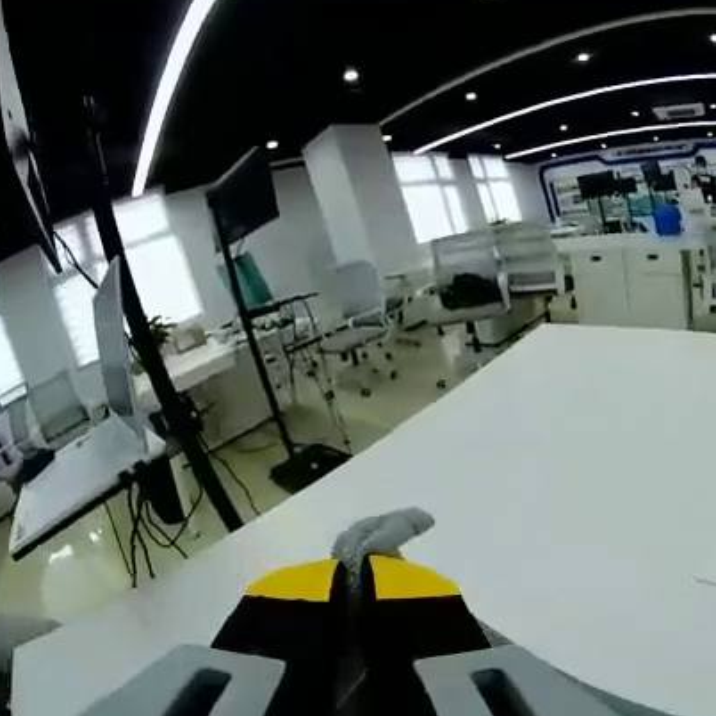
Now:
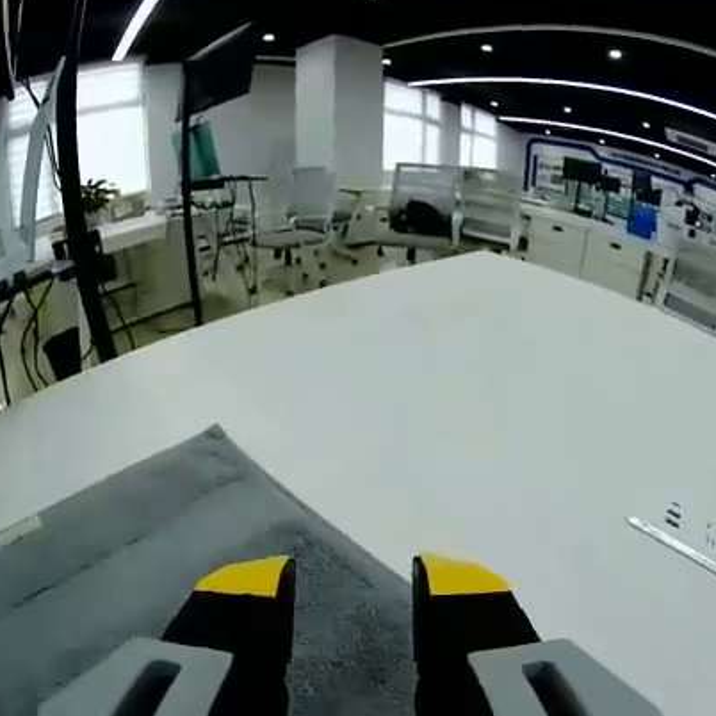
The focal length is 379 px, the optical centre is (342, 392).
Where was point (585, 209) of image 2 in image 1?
[612, 220]
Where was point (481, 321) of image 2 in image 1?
[556, 417]
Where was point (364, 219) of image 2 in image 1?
[415, 301]
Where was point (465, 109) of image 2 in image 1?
[473, 160]
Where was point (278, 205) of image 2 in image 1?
[333, 308]
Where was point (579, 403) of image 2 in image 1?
[651, 479]
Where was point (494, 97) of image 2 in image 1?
[494, 139]
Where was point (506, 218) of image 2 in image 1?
[547, 263]
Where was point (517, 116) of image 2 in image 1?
[521, 150]
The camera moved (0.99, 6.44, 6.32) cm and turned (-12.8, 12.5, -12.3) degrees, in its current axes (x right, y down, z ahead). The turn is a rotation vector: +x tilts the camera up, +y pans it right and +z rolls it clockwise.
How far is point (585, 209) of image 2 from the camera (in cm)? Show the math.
Match in image 1: (612, 220)
Lens distortion: too large to triangulate
Depth ≈ 407.2 cm
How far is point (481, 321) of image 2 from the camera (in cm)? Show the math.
Match in image 1: (556, 417)
Lens distortion: too large to triangulate
Depth ≈ 43.9 cm
